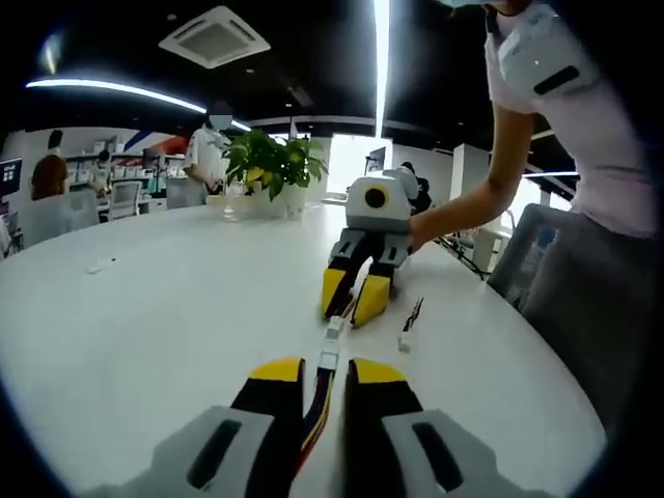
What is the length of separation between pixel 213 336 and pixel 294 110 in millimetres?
5428

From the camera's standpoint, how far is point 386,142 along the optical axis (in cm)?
476.8

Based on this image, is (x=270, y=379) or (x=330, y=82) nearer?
(x=270, y=379)

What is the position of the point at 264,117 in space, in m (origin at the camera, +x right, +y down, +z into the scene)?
(-1.675, -3.590, 4.542)

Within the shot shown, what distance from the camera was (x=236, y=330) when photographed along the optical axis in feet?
0.475

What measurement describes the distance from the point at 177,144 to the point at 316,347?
21.410 ft

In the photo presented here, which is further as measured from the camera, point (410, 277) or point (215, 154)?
point (215, 154)

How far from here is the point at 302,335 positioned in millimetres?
152

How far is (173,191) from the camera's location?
1755 mm

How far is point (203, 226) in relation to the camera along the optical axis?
513mm

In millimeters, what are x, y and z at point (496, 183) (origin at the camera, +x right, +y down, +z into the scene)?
(297, -134, 287)

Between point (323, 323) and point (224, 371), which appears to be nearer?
point (224, 371)

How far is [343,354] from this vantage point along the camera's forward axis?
136mm

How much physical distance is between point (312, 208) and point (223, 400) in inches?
48.53

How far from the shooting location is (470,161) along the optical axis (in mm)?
3770

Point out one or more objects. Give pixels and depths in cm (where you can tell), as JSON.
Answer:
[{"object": "multicoloured cable", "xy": [314, 410]}, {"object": "white connectors", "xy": [331, 343], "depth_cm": 14.3}, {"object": "white table", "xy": [156, 301], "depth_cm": 15.4}, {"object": "spare cable", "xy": [410, 323]}]

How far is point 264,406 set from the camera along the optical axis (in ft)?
0.198

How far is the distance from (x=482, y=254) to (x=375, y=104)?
11.623ft
